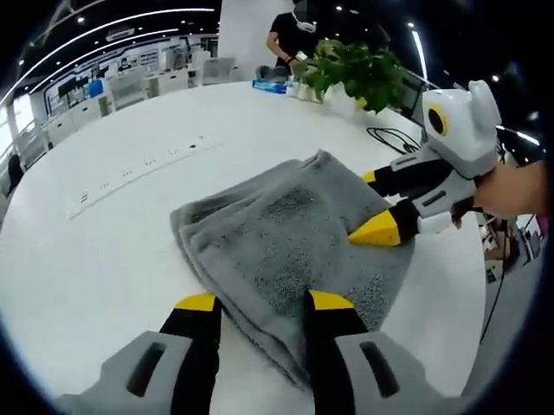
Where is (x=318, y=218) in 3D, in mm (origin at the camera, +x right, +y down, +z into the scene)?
(41, 6, 160)

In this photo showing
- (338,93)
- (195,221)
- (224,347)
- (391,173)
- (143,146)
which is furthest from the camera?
(338,93)

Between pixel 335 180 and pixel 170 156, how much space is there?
0.24 m

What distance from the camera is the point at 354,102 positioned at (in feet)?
1.56

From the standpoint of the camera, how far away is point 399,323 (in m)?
0.12

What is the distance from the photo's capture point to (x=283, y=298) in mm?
115

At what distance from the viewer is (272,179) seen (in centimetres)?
18.4

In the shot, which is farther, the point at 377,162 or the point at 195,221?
the point at 377,162

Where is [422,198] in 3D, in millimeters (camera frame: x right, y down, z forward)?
(145, -13, 132)

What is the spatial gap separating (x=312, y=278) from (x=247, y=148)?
231mm

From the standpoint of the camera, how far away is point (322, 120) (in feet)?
1.49

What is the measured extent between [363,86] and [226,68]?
2397 mm

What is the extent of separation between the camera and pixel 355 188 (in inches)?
7.04

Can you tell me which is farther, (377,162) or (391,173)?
(377,162)

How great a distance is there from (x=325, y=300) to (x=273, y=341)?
4.4 centimetres

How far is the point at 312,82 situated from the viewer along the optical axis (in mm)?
497

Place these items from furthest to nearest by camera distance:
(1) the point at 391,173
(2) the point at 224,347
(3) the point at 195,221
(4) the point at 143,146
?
(4) the point at 143,146 → (1) the point at 391,173 → (3) the point at 195,221 → (2) the point at 224,347

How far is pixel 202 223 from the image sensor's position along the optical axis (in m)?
0.14

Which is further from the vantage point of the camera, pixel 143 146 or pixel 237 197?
pixel 143 146

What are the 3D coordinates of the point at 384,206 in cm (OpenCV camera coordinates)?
(11.9, -0.6, 16.8)

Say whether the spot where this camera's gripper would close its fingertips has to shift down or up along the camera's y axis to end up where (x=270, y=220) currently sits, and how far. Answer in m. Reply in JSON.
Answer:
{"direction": "up", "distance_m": 0.044}

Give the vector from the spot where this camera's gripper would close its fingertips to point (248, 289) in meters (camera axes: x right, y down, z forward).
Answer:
(-0.014, 0.003, -0.006)

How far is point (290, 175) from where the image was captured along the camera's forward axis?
182 millimetres

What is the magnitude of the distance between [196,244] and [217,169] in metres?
0.14

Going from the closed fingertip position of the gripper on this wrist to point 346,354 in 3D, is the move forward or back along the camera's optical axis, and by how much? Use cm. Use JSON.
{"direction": "back", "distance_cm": 7.5}

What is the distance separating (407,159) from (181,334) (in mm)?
270

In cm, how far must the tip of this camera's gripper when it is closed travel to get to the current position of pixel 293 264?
2.3
